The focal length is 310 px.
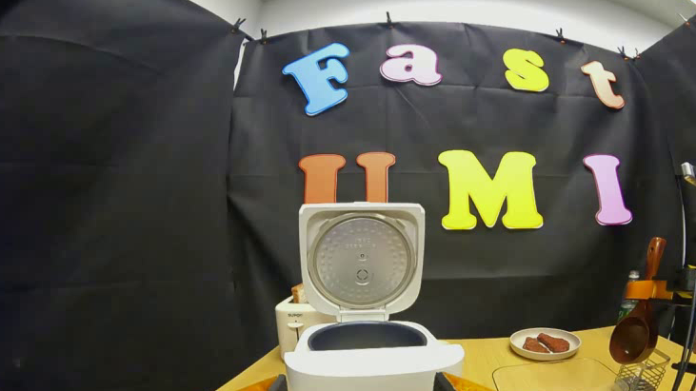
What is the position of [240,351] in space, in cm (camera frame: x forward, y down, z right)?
(86.8, 58.8, -38.7)

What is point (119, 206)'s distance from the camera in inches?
25.73

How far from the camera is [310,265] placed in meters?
0.532

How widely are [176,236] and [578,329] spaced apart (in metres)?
1.367

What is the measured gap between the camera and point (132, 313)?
2.008 ft

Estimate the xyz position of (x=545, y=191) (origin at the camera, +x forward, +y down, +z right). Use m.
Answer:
(0.874, -0.043, 0.659)

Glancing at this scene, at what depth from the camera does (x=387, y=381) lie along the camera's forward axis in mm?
254

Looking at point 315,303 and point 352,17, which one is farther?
point 352,17

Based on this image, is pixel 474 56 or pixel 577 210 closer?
pixel 577 210

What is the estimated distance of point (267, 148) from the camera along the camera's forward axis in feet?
3.411

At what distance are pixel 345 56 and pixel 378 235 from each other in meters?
0.913

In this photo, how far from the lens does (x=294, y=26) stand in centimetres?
117.6

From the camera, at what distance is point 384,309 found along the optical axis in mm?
531

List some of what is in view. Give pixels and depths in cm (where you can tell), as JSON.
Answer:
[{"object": "white rice cooker", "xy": [370, 376], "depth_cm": 25.6}, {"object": "white appliance", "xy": [291, 319], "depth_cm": 60.2}, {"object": "wire chopstick holder", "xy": [641, 376]}, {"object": "wooden spoon", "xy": [635, 331]}]

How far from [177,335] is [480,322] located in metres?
0.944

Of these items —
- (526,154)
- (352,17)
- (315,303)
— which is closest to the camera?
(315,303)

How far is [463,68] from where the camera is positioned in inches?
40.14

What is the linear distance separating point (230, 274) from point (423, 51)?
1.167 m
